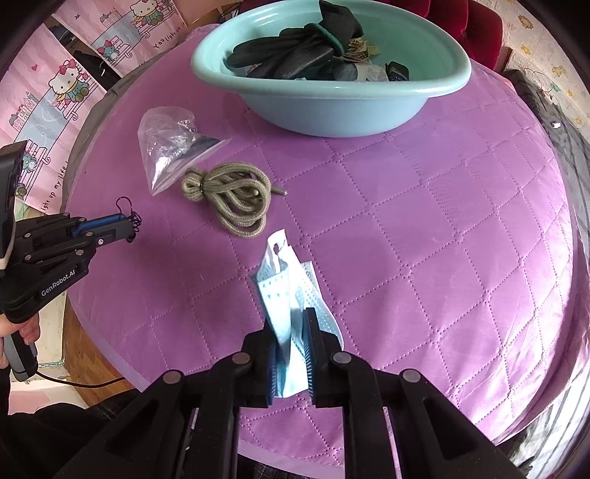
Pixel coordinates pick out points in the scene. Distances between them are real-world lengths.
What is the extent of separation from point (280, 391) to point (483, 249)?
7.78 inches

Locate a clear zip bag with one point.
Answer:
(173, 147)

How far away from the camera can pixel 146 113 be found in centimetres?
16.8

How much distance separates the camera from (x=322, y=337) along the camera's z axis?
3.69 inches

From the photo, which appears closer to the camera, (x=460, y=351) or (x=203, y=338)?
(x=460, y=351)

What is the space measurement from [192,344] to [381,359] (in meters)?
0.16

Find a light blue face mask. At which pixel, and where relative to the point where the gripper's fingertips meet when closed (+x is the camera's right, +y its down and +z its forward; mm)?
(280, 287), offset (-6, -22, -30)

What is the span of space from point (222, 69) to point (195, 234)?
0.17m

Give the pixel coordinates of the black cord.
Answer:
[127, 206]

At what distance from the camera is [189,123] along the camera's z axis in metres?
0.21

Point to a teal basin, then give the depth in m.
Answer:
(332,110), 0.136 m

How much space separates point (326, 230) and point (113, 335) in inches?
10.80

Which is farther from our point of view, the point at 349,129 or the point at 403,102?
the point at 349,129

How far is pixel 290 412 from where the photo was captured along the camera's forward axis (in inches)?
6.18

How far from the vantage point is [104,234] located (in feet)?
0.48

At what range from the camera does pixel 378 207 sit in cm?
17.5

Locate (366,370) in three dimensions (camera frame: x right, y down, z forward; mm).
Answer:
(27, 41, 70)

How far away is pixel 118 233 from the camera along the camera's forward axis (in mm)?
162

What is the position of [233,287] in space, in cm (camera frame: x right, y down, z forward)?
(-4.8, 2.7, 18.7)

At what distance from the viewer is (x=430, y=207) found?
0.17 metres

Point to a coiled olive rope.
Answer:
[232, 199]
